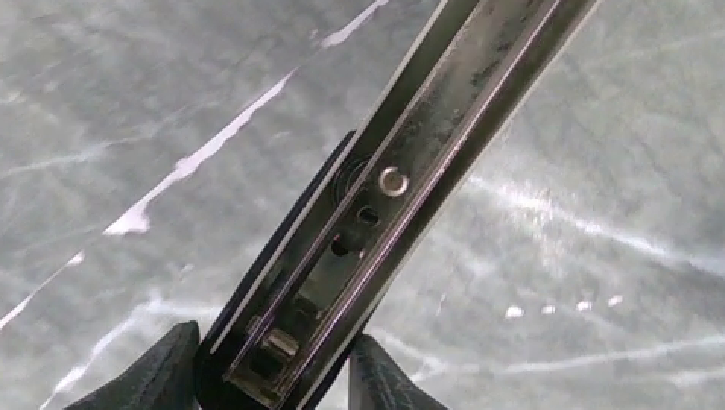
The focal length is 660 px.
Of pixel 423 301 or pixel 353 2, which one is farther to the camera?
pixel 423 301

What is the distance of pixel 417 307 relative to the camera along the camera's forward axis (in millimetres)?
221

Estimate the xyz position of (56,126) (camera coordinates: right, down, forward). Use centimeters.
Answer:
(-10.6, -2.7, 22.1)

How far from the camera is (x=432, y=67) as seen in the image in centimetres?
11.9

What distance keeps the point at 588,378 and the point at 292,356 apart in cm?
12.9

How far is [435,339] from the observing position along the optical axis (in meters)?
0.225

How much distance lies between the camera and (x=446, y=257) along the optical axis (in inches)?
8.21

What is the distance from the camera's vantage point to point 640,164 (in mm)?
180

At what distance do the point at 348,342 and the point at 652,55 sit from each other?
0.338ft

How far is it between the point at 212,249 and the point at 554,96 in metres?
0.124

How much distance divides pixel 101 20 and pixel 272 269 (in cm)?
11.8

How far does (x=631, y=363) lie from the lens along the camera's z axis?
211 mm

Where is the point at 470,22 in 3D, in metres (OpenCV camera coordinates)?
(0.018, -0.031, 0.118)

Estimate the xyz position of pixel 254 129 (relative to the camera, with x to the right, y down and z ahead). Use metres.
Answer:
(-0.034, -0.023, 0.203)

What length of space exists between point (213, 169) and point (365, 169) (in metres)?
0.105

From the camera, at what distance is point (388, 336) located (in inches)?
9.06

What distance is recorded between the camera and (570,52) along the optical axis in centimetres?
17.0

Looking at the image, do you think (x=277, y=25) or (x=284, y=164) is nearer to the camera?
(x=277, y=25)

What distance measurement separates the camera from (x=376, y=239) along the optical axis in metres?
0.122

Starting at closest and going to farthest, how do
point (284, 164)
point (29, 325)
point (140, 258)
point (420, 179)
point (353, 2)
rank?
point (420, 179) → point (353, 2) → point (284, 164) → point (140, 258) → point (29, 325)

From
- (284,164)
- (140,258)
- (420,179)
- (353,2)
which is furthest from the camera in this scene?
(140,258)

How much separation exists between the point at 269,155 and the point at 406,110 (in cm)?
9.3

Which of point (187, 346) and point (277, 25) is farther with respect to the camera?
point (277, 25)
